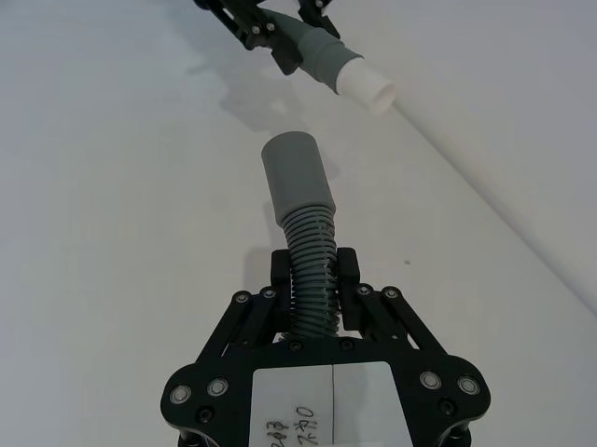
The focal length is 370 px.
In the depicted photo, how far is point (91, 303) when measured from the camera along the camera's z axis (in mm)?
247

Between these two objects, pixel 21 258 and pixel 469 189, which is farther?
pixel 469 189

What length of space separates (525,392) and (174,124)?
0.369 meters

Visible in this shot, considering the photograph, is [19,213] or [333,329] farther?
[19,213]

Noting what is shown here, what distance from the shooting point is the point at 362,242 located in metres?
0.327

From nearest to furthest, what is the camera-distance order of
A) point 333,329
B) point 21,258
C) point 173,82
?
point 333,329 < point 21,258 < point 173,82

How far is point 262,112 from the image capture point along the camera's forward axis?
15.08 inches

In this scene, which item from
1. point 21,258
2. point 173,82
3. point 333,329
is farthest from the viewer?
point 173,82

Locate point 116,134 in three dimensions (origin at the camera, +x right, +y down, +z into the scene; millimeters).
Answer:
(-163, -79, 323)

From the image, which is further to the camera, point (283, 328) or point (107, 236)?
point (107, 236)

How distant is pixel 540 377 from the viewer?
0.911 feet

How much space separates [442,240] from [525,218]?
0.364 feet

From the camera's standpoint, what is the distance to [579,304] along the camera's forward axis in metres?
0.327

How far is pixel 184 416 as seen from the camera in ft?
0.319

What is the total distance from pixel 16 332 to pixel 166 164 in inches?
6.42

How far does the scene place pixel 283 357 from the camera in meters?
0.112

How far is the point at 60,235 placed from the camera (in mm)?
266

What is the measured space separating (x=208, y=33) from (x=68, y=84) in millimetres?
178

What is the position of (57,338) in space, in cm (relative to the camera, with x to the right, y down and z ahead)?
(-15.5, 7.3, 23.1)

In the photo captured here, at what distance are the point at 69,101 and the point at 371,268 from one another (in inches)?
12.18

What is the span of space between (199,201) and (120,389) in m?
0.148

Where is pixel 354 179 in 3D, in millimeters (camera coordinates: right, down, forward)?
(54, -45, 371)

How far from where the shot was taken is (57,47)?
1.175 ft
